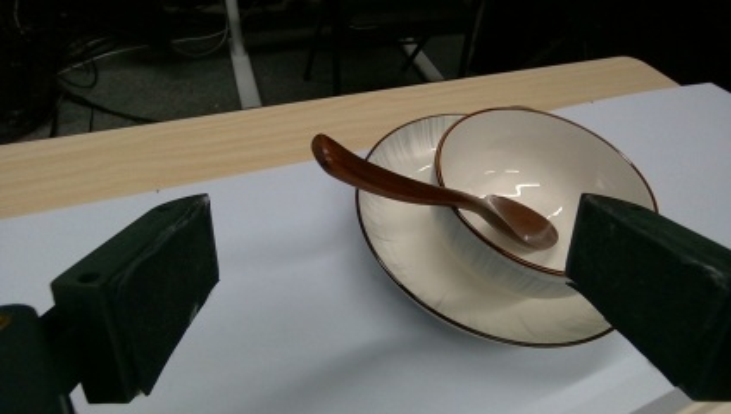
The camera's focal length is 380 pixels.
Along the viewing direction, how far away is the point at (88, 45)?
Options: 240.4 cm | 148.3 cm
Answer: 148.3 cm
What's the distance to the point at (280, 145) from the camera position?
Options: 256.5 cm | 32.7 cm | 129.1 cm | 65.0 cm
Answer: 32.7 cm
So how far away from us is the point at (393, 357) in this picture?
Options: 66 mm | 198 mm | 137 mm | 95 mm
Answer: 198 mm
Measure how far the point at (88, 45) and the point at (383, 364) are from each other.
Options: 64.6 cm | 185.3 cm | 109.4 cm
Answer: 185.3 cm
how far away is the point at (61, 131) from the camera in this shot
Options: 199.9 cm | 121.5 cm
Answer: 121.5 cm
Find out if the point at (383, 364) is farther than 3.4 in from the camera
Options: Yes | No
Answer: Yes
